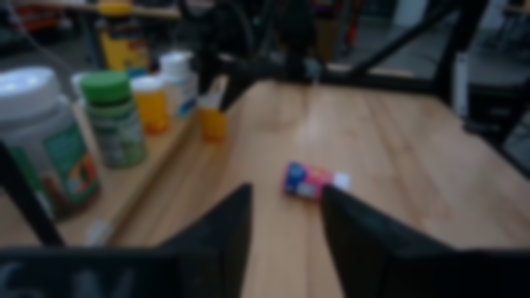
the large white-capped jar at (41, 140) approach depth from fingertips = 8.5 centimeters
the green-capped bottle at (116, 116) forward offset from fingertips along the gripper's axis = 16.0 centimeters
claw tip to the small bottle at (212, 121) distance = 31.7 centimeters
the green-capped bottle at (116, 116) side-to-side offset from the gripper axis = 15.8 centimeters left
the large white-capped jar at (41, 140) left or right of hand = left
